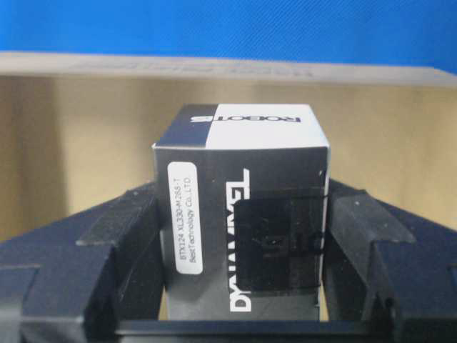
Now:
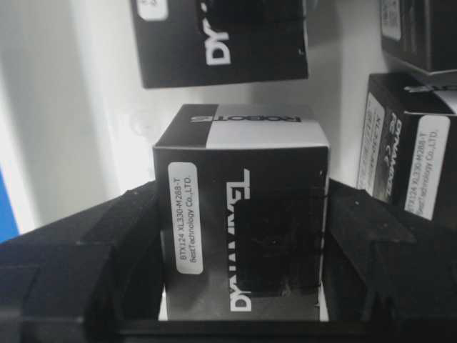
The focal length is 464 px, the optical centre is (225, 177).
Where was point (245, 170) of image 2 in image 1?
moved
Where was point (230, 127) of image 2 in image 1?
moved
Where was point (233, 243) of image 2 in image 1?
moved
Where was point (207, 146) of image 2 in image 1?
moved
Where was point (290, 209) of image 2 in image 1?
moved
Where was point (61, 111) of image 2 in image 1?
out of view
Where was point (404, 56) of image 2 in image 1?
out of view
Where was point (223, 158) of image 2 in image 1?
moved
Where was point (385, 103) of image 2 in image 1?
out of view
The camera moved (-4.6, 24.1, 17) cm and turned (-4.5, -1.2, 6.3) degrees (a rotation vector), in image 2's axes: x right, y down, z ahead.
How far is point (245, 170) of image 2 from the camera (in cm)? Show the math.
In image 1: it moved, so can't triangulate
Depth by eye ≈ 11.9 cm
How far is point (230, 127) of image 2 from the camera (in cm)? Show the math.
In image 1: it moved, so can't triangulate
Depth by eye ≈ 13.0 cm
